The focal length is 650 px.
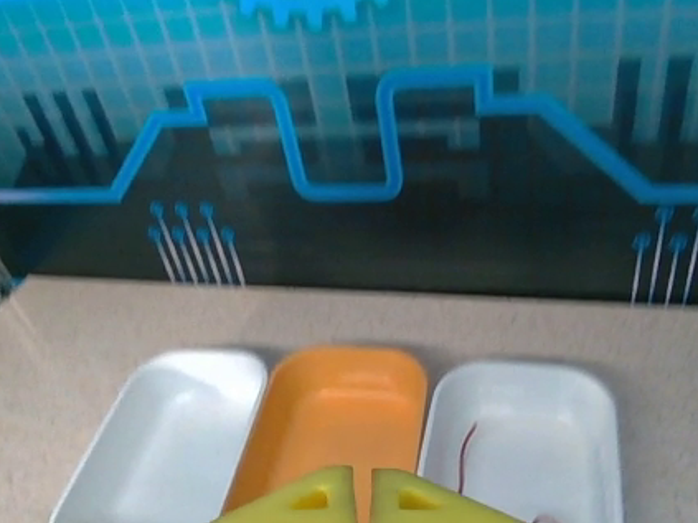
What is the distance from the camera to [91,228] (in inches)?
35.48

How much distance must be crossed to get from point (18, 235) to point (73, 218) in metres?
0.116

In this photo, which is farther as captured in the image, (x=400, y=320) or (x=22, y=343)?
(x=22, y=343)

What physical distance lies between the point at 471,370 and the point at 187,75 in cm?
43.8

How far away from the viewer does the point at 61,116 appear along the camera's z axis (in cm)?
79.0

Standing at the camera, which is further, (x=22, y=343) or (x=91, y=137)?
(x=22, y=343)

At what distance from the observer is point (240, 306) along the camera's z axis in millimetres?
860

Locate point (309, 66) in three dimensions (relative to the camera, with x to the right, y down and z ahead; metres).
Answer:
(-0.041, -0.201, 0.668)

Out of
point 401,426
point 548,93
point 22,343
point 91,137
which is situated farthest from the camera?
point 22,343

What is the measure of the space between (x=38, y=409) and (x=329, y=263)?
395 mm

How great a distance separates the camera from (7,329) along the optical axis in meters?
0.908

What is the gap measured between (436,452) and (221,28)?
0.472m

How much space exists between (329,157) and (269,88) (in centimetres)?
10.0

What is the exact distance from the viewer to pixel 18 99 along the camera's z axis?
79.0 centimetres

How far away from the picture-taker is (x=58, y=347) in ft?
2.821

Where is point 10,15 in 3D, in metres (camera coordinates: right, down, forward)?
(-0.376, -0.273, 0.718)

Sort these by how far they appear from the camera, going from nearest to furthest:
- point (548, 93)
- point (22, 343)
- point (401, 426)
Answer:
point (548, 93) < point (401, 426) < point (22, 343)

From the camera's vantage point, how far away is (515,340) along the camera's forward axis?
73.2 centimetres

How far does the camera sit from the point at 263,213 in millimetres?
806

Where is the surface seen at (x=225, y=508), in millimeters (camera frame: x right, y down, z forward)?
(-107, 214, 558)

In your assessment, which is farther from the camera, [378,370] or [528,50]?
[378,370]

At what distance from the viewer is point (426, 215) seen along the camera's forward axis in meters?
0.747

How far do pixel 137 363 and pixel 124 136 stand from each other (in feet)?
0.922
